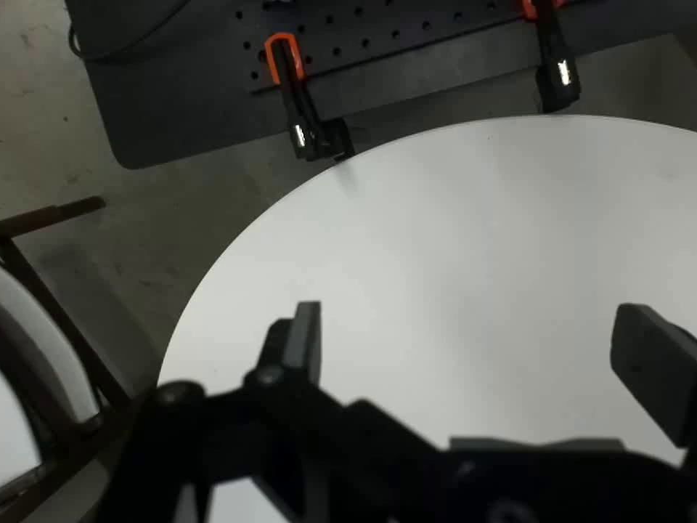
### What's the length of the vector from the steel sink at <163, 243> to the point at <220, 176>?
No steel sink in view, so I can't say.

### Measure the straight-line distance from the point at <67, 270> to the point at <355, 382>.
1.354 m

### Compute the depth of the table at <445, 240> in camera coordinates.
0.536 m

